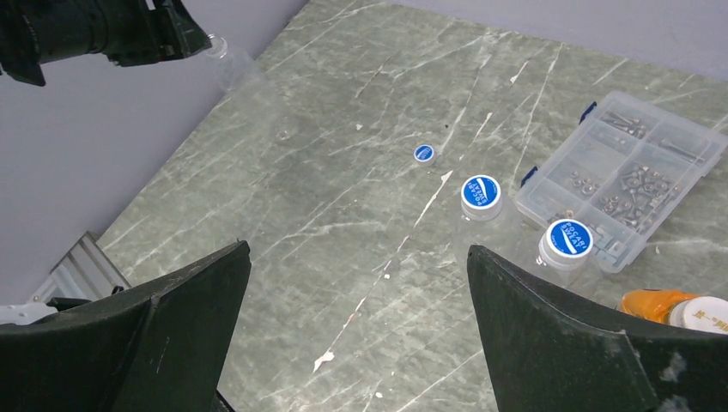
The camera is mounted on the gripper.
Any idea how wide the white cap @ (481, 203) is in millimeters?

Around 29 mm.

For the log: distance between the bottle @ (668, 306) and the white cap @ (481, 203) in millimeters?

Around 132 mm.

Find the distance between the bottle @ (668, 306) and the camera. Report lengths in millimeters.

Around 233 mm.

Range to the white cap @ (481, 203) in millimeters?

Around 279 mm.

